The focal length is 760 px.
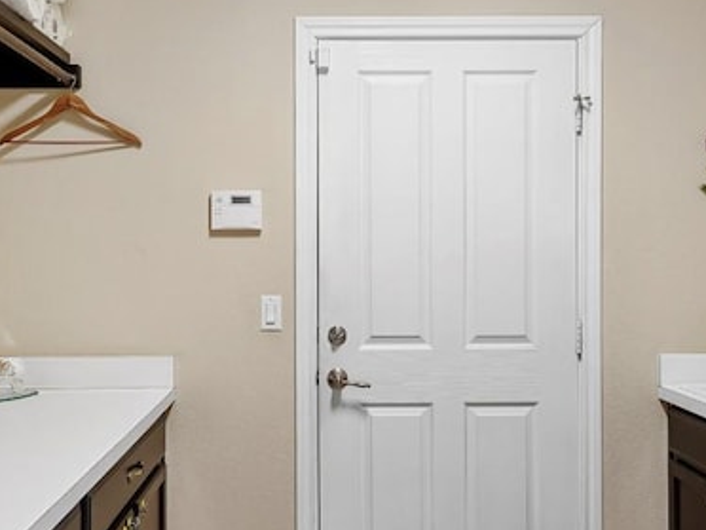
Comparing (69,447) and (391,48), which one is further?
(391,48)

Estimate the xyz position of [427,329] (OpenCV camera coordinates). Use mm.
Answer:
(244, 212, 2491)

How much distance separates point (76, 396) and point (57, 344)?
242 mm

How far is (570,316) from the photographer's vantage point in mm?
2516

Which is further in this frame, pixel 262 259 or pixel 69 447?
pixel 262 259

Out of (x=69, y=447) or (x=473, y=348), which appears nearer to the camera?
(x=69, y=447)

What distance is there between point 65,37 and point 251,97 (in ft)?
2.05

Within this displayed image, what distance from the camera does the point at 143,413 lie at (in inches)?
79.1

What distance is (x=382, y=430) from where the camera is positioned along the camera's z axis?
249 cm

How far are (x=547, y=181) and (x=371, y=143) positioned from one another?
1.93 ft

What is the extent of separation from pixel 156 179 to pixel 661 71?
169cm

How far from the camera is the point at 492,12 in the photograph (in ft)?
8.18

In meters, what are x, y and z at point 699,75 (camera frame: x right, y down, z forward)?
(1.14, -0.62, 2.55)

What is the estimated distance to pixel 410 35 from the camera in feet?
8.11

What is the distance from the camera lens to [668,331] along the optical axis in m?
2.54

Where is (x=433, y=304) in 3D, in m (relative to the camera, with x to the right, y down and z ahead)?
(0.26, 0.13, 2.48)

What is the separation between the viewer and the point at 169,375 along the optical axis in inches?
95.9

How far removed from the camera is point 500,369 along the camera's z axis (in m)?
2.50

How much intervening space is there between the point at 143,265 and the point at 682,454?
5.96 feet

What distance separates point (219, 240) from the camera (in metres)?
2.46

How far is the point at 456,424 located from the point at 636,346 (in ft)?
2.12
